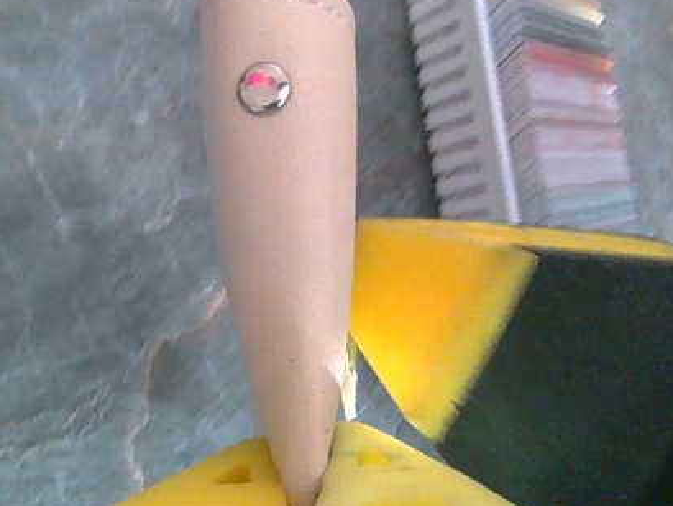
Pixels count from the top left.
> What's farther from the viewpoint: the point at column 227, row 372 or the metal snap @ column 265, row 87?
The point at column 227, row 372.
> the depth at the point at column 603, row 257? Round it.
10 centimetres.
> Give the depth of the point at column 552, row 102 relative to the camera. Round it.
25 centimetres.
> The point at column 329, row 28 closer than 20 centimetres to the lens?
Yes.
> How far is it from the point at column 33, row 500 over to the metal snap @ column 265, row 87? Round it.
12 centimetres.
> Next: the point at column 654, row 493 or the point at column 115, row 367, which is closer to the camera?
The point at column 654, row 493.
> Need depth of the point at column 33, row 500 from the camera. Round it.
15 centimetres.
